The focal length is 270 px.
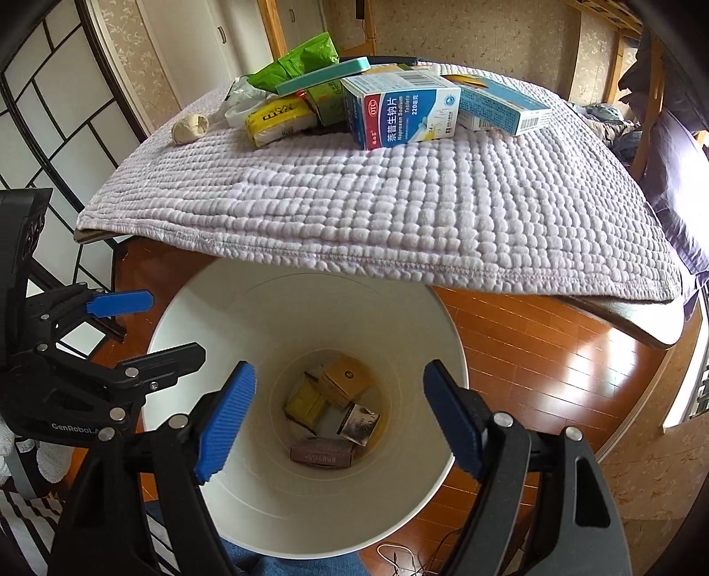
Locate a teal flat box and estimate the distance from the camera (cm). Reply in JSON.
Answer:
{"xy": [324, 75], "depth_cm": 18.4}

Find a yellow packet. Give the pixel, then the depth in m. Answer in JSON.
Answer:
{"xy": [276, 117], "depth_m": 0.190}

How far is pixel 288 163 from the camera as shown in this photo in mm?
182

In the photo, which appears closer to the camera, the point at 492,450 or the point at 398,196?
the point at 492,450

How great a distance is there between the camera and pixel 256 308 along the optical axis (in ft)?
1.012

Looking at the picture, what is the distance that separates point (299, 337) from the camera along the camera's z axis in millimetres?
397

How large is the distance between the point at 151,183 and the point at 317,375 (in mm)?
358

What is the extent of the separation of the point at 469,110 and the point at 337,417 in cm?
42.3

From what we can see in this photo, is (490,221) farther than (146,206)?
No

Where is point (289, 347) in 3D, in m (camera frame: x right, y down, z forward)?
(-0.079, 0.073, 0.403)

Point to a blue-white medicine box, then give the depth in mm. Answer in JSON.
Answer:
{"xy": [399, 110], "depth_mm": 148}

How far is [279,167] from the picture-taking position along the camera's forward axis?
0.590ft

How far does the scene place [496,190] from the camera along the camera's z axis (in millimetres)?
142

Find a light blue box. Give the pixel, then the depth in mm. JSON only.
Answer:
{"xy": [500, 106], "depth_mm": 133}

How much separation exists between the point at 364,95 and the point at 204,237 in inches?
5.46

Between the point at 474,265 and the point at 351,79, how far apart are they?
0.157m

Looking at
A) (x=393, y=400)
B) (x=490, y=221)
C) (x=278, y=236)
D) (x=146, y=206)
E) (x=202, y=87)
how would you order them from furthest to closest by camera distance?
(x=202, y=87), (x=393, y=400), (x=146, y=206), (x=278, y=236), (x=490, y=221)

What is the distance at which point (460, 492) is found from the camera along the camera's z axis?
0.689 metres

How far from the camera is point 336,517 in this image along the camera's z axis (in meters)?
0.168

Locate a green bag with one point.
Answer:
(300, 60)

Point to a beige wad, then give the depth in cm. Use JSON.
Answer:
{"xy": [190, 128], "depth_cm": 22.6}

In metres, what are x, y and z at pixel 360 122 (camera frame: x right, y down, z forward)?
(0.013, -0.117, 0.154)

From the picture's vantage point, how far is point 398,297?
233mm
